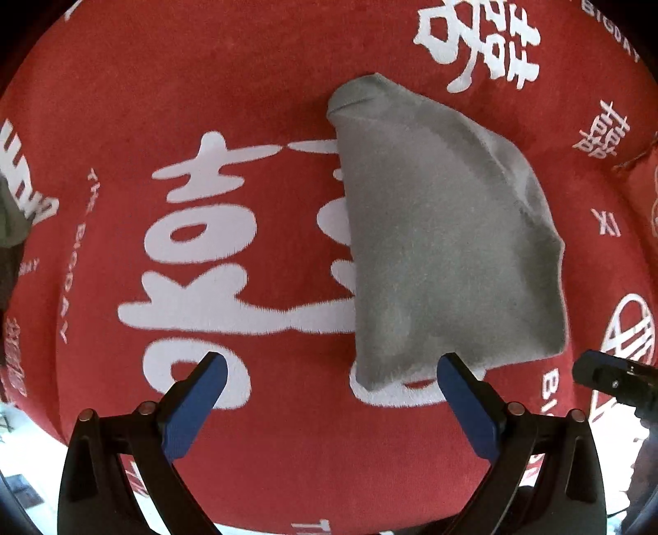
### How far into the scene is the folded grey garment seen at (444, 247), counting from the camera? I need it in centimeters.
16.4 centimeters

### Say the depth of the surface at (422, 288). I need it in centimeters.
15.8 centimeters

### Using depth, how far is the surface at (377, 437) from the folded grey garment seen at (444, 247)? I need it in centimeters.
15.8 centimeters

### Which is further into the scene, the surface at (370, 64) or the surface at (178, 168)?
The surface at (178, 168)

